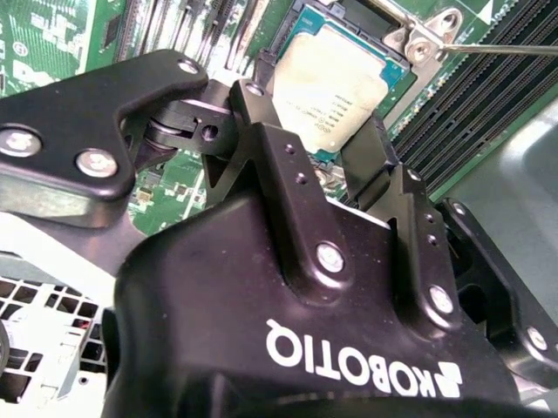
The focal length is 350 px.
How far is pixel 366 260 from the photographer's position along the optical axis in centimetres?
8.8

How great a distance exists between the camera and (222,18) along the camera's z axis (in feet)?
0.418

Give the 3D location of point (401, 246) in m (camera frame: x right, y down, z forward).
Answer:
(0.034, 0.012, 0.096)

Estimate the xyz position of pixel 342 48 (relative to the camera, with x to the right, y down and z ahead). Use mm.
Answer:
(23, -55, 122)

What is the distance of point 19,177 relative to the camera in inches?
2.41

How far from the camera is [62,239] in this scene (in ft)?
0.224

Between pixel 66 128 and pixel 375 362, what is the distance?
80 mm

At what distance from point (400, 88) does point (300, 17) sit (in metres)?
0.049

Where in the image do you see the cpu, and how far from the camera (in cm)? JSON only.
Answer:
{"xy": [336, 82], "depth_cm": 12.8}

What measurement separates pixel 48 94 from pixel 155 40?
0.220 feet

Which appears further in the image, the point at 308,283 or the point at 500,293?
the point at 500,293

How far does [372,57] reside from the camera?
0.125 meters

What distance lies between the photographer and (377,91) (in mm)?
131

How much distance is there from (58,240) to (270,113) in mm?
70

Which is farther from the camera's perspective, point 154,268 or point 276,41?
point 276,41

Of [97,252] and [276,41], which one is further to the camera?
[276,41]

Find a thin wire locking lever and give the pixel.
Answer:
(501, 49)

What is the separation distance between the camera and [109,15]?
0.125 m

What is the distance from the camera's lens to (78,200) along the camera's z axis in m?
0.066
